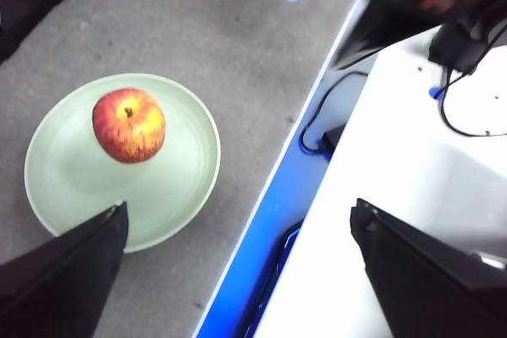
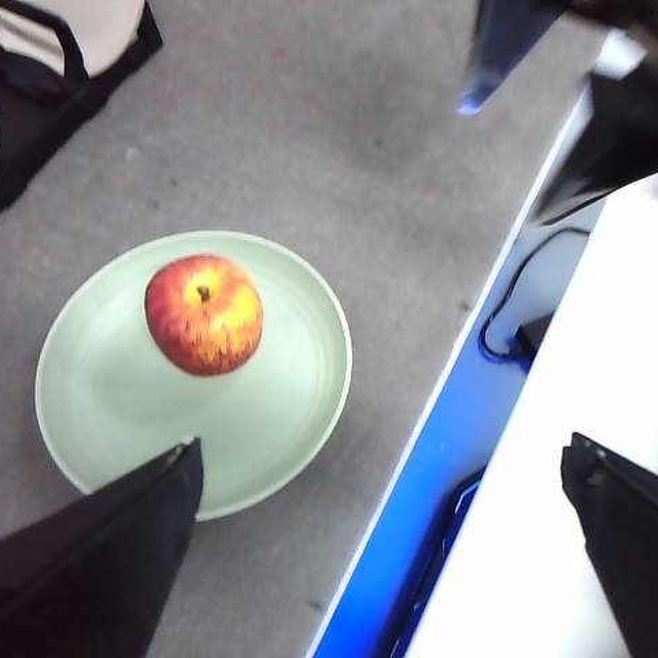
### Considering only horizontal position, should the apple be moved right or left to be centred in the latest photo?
right

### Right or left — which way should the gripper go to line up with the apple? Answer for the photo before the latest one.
left

